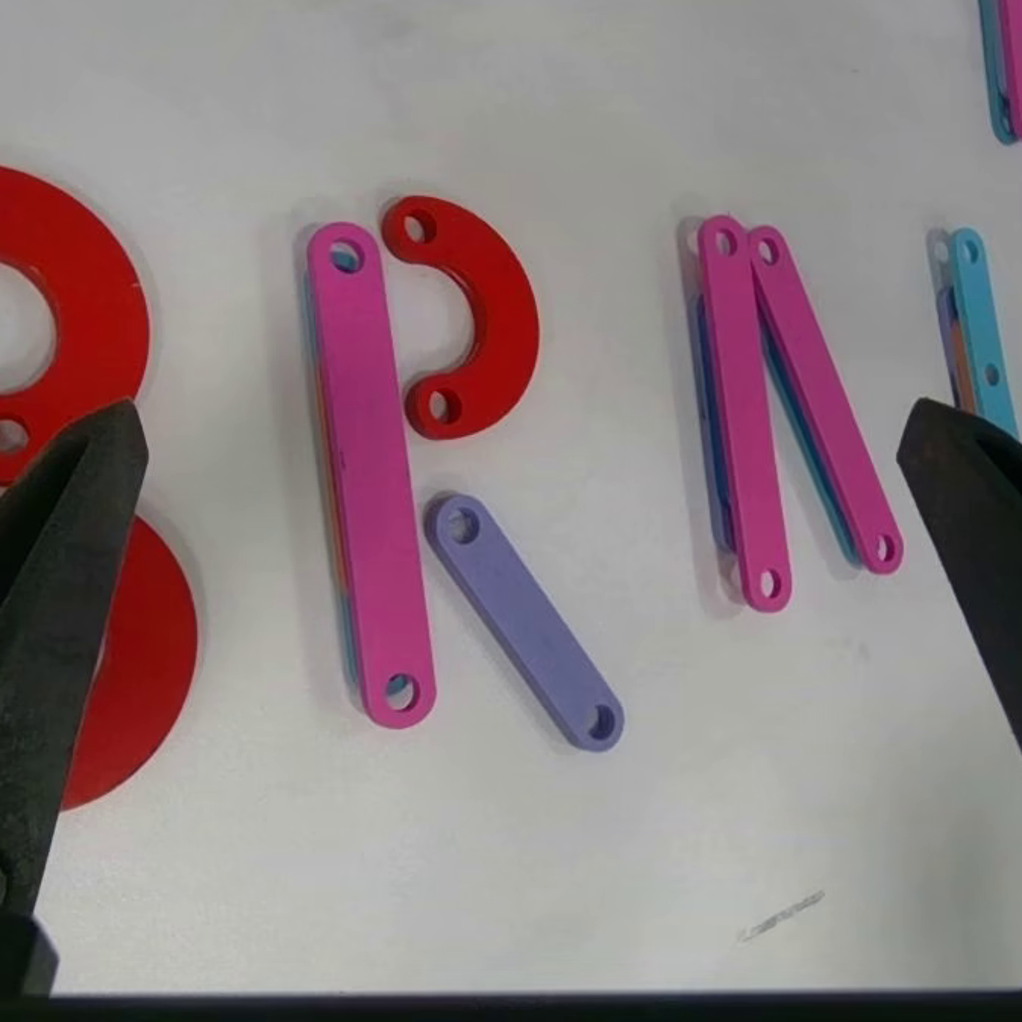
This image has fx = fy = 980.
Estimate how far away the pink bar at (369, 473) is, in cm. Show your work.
True size ≈ 13.1 cm
Edge pixels: (338, 223), (401, 727)
Size in the image = √((401 - 338)² + (727 - 223)²) = 508 px
Depth = focal length × true size / size in the image = 980 × 13.1 / 508 = 25.3 cm
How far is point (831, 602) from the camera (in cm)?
34.5
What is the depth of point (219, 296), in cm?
24.9
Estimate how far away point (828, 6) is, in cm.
38.4
